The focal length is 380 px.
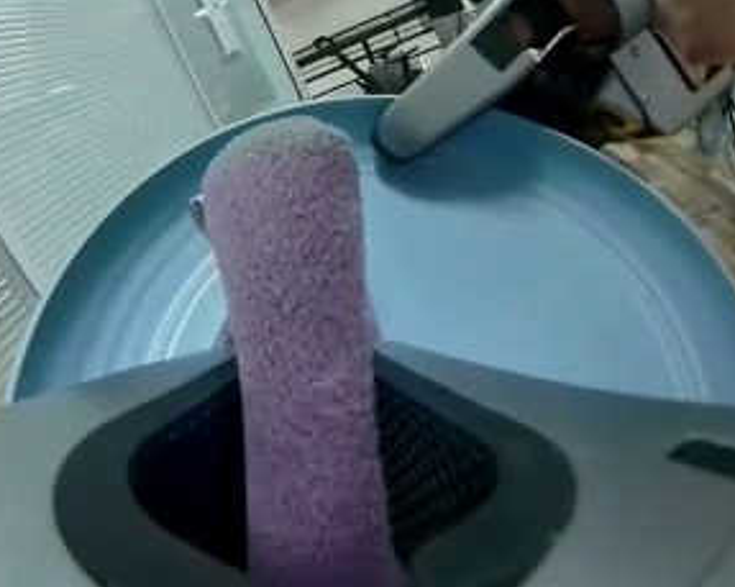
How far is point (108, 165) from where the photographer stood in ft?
2.79

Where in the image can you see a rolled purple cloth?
(306, 398)

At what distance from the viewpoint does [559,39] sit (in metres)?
0.15

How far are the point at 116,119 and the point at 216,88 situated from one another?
0.80 metres

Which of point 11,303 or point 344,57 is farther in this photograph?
point 344,57

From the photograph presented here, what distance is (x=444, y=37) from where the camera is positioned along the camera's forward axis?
2856 millimetres

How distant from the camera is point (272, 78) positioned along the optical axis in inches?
96.97

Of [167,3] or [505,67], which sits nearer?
[505,67]

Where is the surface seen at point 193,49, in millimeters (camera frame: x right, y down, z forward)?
(-768, -1044, 1354)

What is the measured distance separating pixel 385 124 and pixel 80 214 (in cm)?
89.7

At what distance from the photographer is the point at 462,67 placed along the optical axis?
152 mm

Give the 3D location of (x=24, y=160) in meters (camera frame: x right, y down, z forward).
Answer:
(-0.727, -0.228, 0.597)

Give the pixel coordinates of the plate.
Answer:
[600, 267]

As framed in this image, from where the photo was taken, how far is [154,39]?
108.9 cm

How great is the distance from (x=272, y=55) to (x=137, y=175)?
2.37 meters

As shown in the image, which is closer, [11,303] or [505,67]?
[505,67]

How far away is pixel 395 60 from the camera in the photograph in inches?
105.22

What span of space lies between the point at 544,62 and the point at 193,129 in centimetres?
144.7

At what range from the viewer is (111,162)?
2.829 ft
